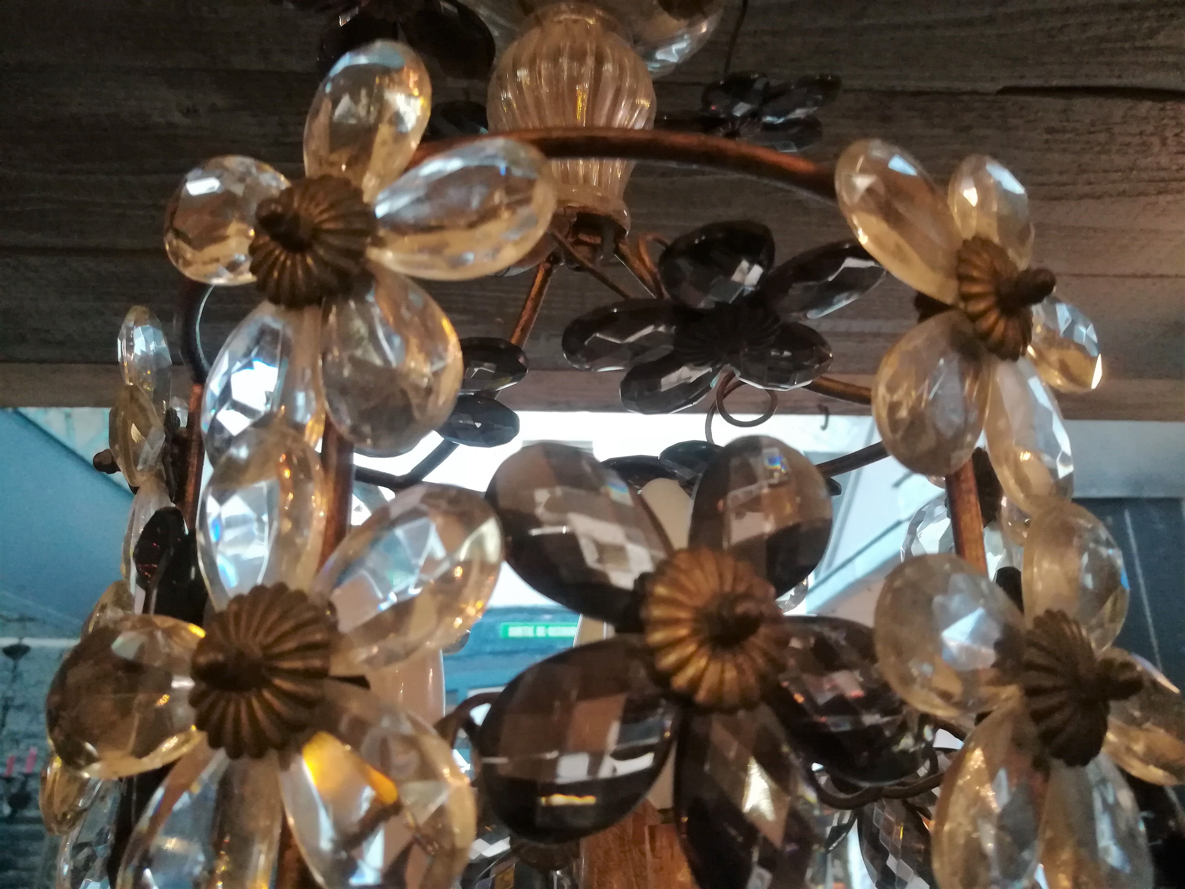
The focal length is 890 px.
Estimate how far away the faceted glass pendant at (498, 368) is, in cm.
51.5
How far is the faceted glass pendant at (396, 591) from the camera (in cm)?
24.0
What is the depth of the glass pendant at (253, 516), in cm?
25.7
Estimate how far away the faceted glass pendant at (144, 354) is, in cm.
45.3
